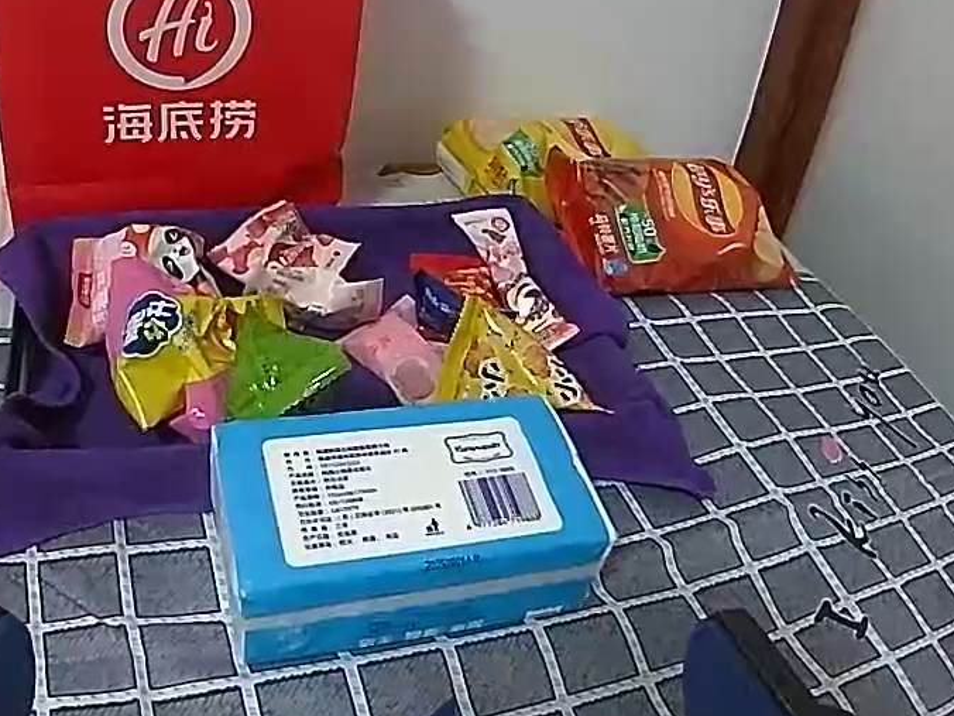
Operator: As the image shows it, is the purple cloth at <64, 458> left or right of the blue tissue box at <361, 528>?
Robot: Left.
Operator: Is the measured width of the blue tissue box at <361, 528> below 8 in? Reply YES or NO.
Robot: YES.
